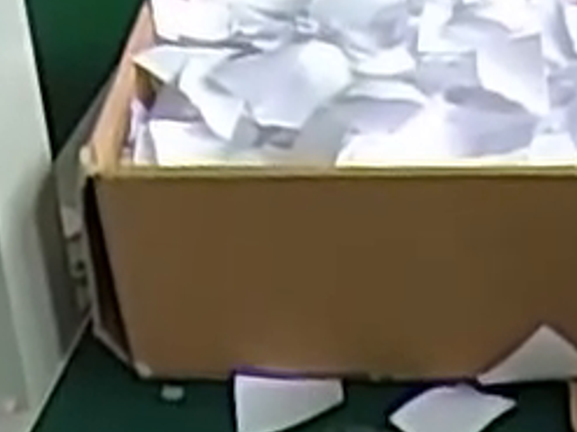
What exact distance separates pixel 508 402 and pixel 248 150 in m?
0.100

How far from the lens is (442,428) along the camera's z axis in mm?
447

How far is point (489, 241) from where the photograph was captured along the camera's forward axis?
428mm

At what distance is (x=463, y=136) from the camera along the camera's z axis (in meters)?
0.465

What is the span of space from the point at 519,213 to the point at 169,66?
119mm

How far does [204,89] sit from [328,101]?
39mm

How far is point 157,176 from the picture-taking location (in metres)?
0.429

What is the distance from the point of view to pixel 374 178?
0.420 meters

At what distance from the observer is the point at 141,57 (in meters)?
0.488

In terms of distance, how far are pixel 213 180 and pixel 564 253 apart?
9.3 cm

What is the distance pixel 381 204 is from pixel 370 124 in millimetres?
38

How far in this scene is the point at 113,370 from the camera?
1.555 ft

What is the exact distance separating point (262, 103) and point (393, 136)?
1.54 inches

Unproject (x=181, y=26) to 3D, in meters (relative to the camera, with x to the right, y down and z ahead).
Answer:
(-0.033, -0.058, 0.508)

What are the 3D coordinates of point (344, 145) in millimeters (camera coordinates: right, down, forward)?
(16, -19, 456)

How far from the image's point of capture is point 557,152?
462 mm

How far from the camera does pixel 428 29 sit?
50.7cm

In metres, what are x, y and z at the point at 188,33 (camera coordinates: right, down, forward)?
(-0.031, -0.056, 0.507)
